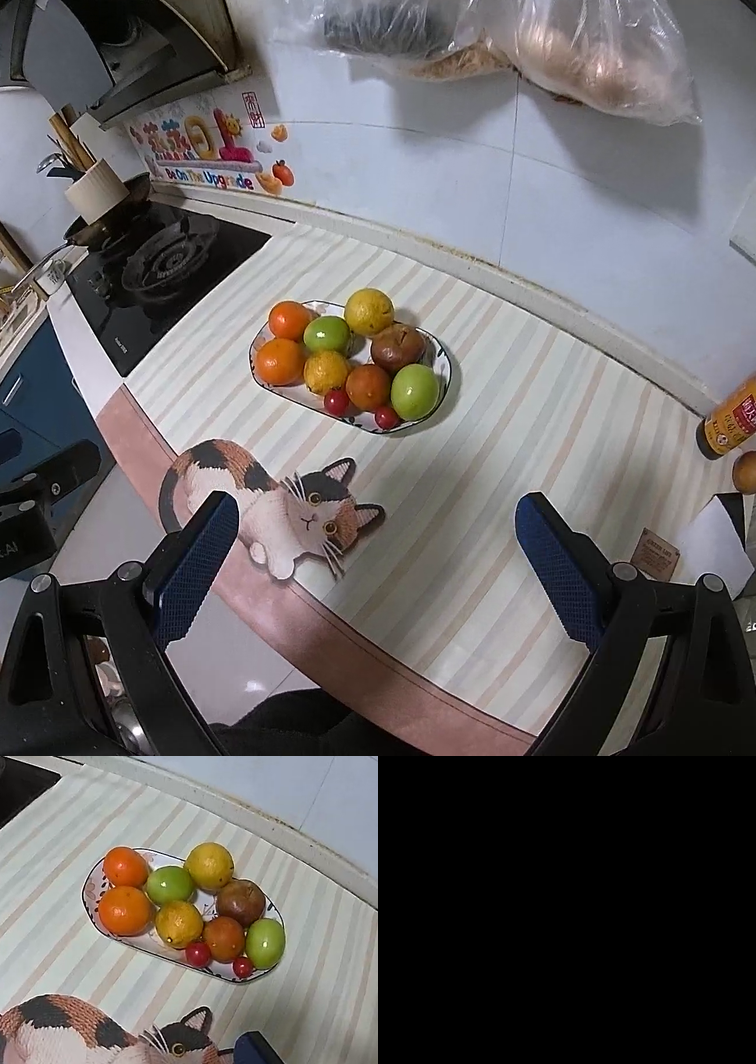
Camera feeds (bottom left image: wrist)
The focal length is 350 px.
distance from camera to point (269, 770): 51.0 cm.
distance from camera to the oval plate at (260, 968): 42.0 cm.
distance from camera to point (328, 991): 46.4 cm.
